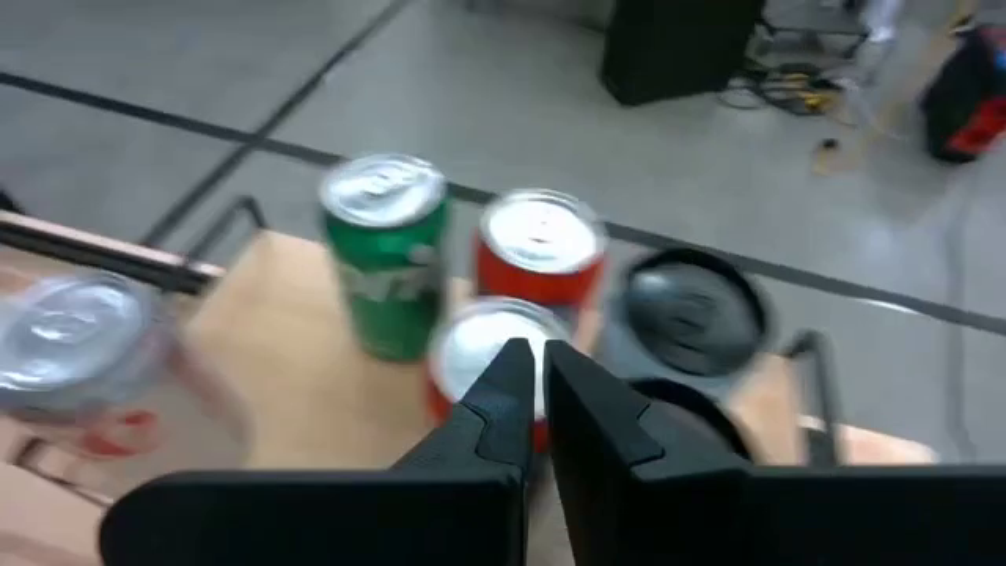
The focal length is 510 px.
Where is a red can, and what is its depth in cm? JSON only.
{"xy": [543, 236], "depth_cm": 23.9}
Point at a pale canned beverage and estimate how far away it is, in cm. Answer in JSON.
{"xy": [110, 387], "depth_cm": 18.8}
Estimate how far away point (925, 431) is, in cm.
138.4
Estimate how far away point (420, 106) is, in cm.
217.7
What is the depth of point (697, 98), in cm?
234.5
